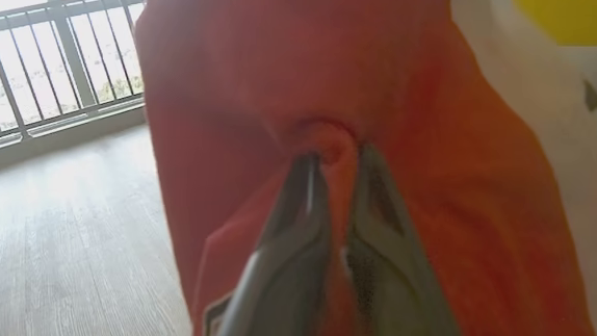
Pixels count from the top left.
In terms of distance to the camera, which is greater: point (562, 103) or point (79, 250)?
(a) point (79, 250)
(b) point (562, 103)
a

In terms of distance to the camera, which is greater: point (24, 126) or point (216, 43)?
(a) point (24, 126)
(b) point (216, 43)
a

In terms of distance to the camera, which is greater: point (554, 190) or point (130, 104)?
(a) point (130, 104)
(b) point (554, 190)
a

